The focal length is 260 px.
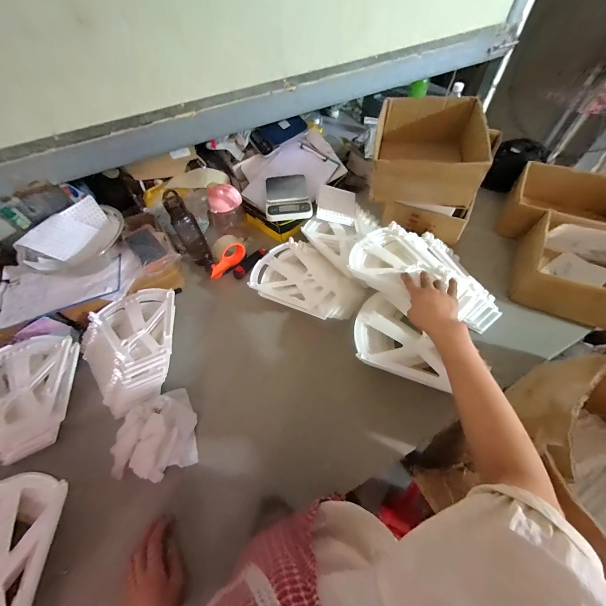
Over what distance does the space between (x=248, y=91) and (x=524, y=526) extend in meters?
1.058

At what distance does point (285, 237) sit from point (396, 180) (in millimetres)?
387

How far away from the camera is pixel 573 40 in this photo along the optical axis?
1.224 meters

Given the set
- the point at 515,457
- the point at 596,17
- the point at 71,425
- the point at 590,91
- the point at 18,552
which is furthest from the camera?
the point at 590,91

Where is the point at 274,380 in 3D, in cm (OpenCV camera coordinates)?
(-7.2, 19.4, 64.0)

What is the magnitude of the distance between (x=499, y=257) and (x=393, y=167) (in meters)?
0.451

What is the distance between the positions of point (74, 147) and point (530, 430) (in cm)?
120.0

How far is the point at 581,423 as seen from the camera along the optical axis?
1.949 feet

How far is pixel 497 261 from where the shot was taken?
0.781m

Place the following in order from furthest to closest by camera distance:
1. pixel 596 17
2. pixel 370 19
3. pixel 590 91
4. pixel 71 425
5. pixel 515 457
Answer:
pixel 590 91, pixel 596 17, pixel 370 19, pixel 71 425, pixel 515 457

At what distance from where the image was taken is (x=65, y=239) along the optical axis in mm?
721

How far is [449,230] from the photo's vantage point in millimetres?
788

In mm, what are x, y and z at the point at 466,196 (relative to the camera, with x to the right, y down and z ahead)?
(393, -256, 616)

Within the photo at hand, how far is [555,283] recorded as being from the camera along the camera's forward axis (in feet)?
2.026

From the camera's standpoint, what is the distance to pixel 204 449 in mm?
570

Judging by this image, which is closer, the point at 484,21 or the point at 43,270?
the point at 43,270

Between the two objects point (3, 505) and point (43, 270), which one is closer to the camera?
point (3, 505)

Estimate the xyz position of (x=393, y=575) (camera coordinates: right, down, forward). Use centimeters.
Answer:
(7.5, 22.8, 21.4)

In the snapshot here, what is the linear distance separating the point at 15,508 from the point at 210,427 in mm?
349

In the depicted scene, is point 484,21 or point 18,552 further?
point 484,21

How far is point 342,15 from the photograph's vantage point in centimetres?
72.9

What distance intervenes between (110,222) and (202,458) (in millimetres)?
682

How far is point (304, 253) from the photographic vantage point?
78.4 cm
